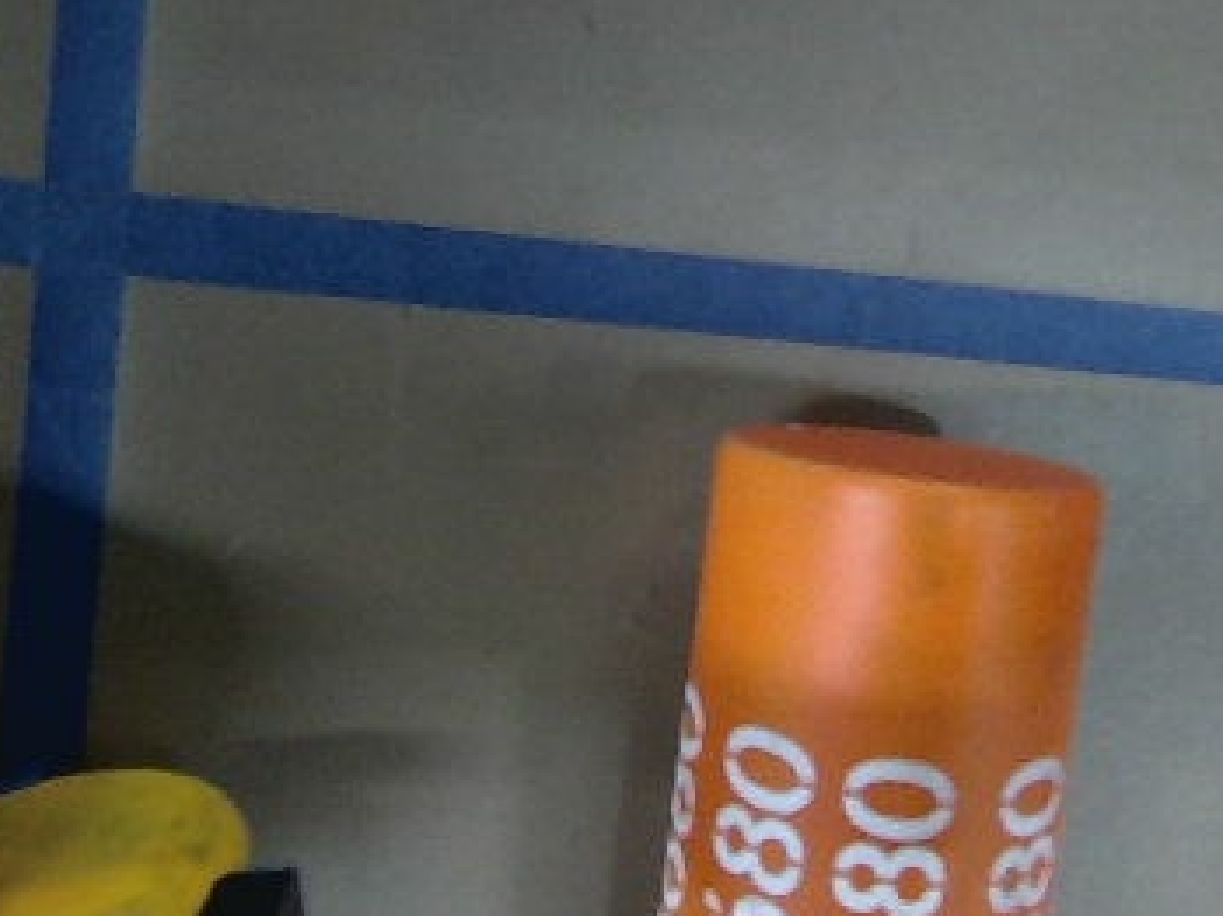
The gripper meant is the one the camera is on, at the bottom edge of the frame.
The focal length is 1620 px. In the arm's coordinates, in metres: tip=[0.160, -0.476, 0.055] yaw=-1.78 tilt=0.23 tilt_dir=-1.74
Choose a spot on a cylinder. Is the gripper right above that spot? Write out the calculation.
Cylinder: at (878, 704)
Where the gripper would land: (763, 824)
Offset right in the image ≈ 0.011 m
Offset up in the image ≈ 0.014 m
Image right, in the arm's axes = (cos(yaw), sin(yaw)) = (cos(-1.78), sin(-1.78)) = (-0.208, -0.978)
Image up, in the arm's axes = (-sin(yaw), cos(yaw)) = (0.978, -0.208)
Move = offset right × image right + offset up × image up = 0.011 × (-0.208, -0.978) + 0.014 × (0.978, -0.208) = (0.011, -0.014) m
New position = tip + move = (0.160, -0.476) + (0.011, -0.014) = (0.171, -0.490) m
Distance to move = √(0.011² + (-0.014)²) = 0.018 m
Lined up (within 0.02 m)? 0.018 < 0.02, so yes
